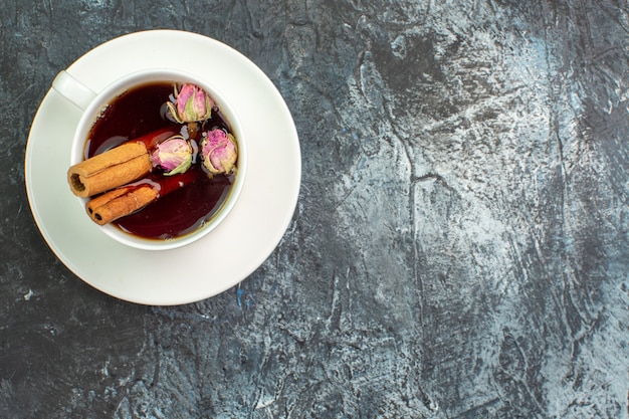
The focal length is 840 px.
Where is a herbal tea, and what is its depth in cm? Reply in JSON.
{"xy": [169, 158], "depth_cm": 43.5}
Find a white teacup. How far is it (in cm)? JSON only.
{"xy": [107, 97], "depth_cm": 42.1}
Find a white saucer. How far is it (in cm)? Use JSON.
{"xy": [220, 243], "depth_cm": 45.2}
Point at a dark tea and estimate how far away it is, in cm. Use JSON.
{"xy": [198, 182], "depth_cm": 44.7}
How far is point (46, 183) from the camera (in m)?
0.447
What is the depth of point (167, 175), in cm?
44.0
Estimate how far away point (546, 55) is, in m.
0.523
